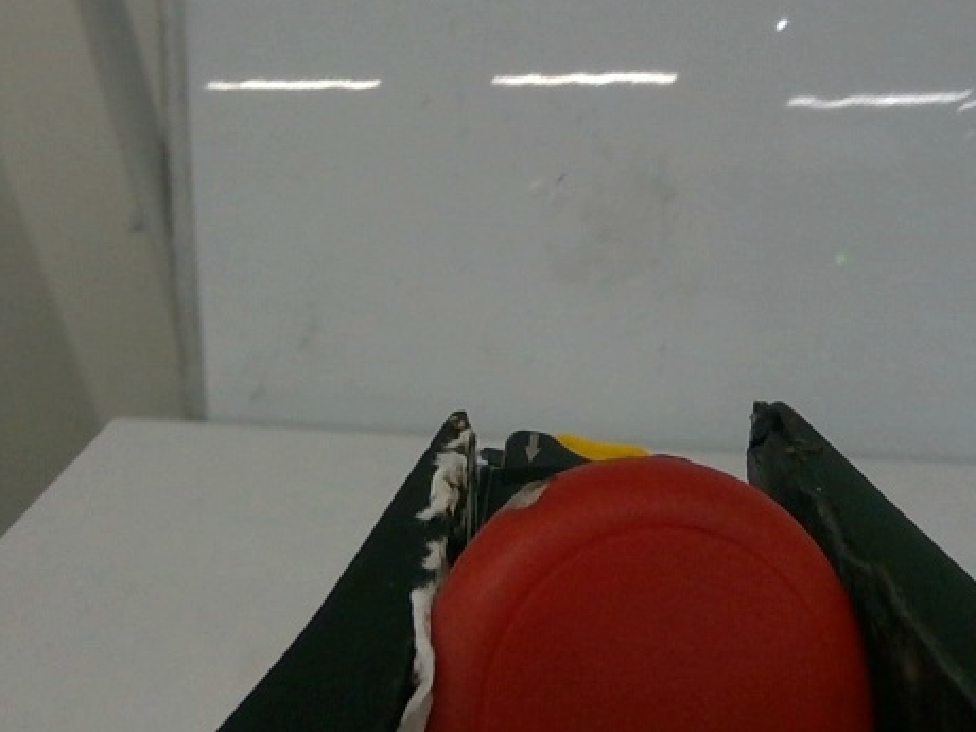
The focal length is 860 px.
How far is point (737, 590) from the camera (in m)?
0.067
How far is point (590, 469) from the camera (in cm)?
7.5
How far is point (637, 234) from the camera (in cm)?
58.6
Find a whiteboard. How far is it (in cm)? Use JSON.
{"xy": [658, 73], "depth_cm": 56.7}
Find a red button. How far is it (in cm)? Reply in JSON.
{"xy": [654, 599], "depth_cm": 6.6}
